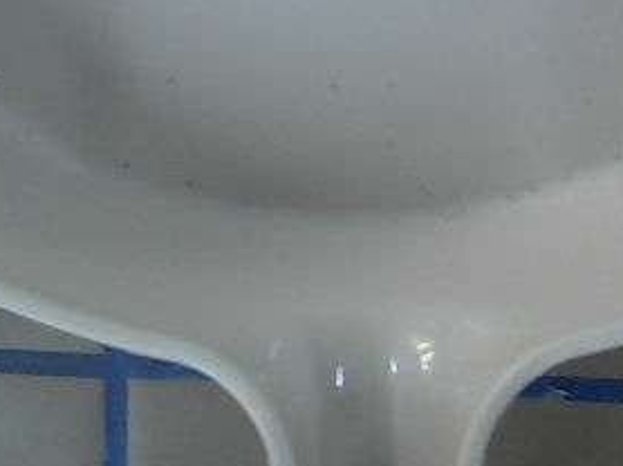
Is the distance from the camera to the point at (14,352) smaller than the distance from the camera to the point at (175,113)? Return a boolean. False
Less than 5 in between the lens and the point at (525,249)? Return a boolean. False
i need the depth for the point at (458,39)
Report lengths in inches. Number only. 8.1
What's the depth of the point at (503,99) in this frame in inches? Number only. 8.0
Say which is more distant from the camera: the point at (572,261) or the point at (151,393). point at (151,393)
How far apart are the point at (503,99) and the point at (572,261) in real space, point to point in inches? Number only. 1.9
